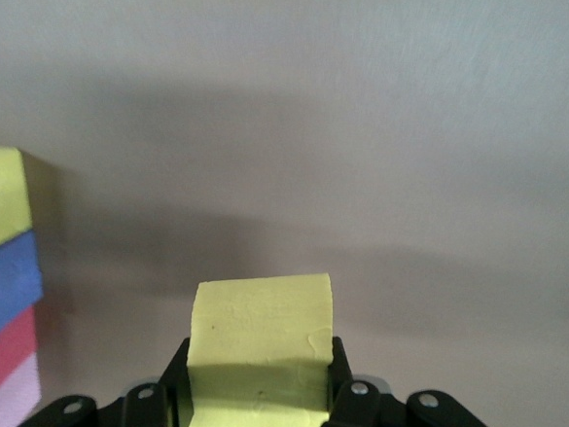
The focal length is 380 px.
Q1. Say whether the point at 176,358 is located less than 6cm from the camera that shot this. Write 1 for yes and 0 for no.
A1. 0

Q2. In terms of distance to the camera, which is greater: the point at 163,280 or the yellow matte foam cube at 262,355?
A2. The point at 163,280.

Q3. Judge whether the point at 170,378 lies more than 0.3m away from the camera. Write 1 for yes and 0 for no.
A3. 0

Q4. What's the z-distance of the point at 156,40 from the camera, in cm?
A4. 24.2cm.

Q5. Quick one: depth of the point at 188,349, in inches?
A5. 5.7in.

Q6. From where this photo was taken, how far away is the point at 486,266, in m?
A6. 0.279m.

